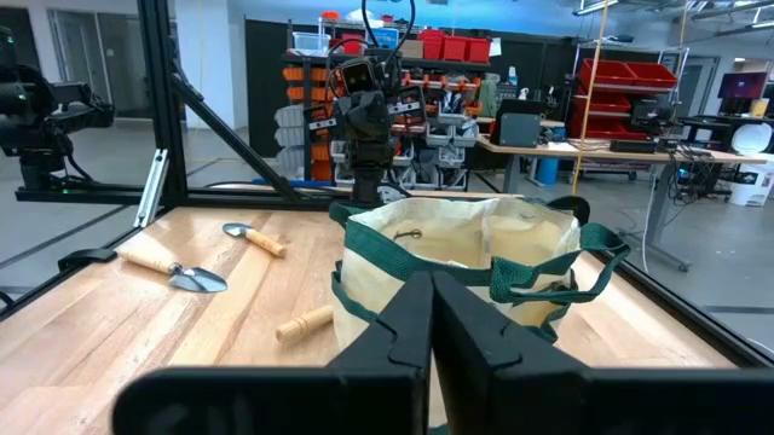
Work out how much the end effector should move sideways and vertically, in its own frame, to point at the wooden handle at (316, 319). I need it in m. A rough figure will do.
0.08 m to the left, 0.18 m down.

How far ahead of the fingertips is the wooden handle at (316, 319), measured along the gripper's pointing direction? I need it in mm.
Roughly 237 mm.

